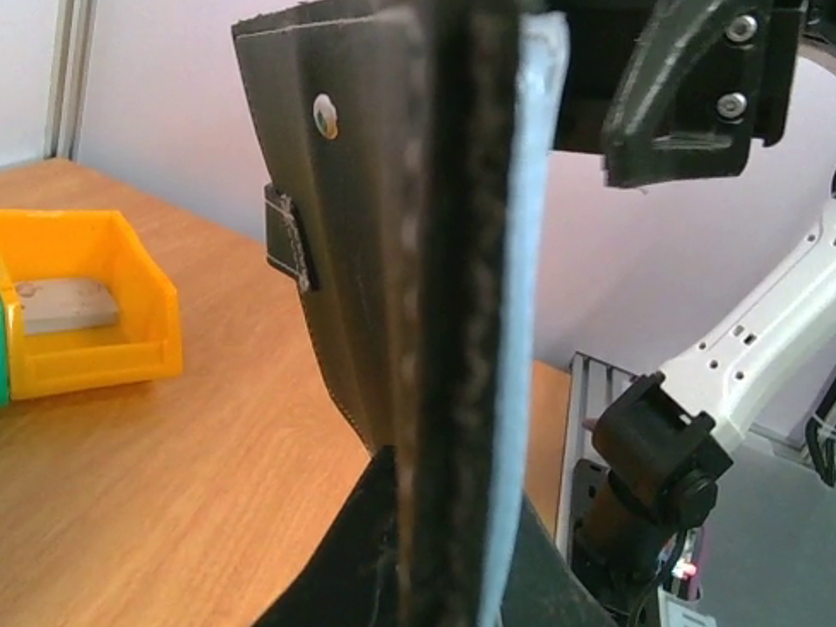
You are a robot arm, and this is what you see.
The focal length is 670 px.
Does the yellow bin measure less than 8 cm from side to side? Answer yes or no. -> no
